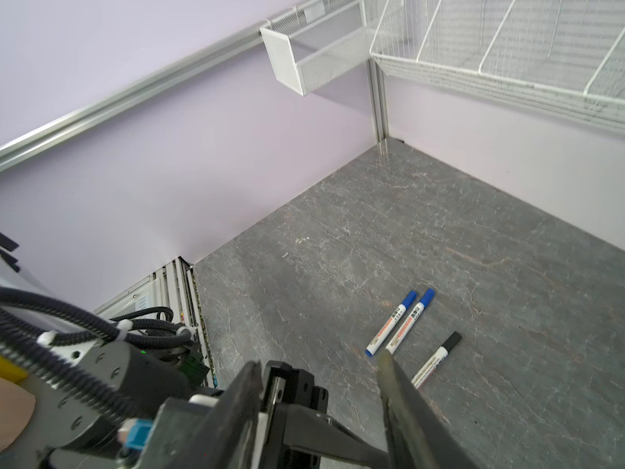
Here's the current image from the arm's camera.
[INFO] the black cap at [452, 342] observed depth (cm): 42
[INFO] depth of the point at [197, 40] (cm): 52
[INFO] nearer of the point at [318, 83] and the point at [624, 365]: point at [624, 365]
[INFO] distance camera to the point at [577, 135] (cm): 41
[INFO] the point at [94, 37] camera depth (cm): 46
